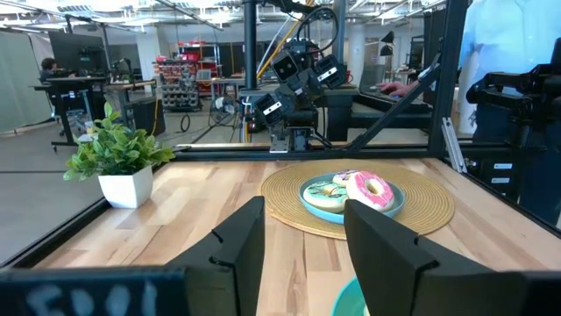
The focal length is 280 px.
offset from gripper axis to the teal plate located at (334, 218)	right by 6.0 centimeters; down by 15.1 centimeters
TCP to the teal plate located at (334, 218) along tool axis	24.3 centimeters
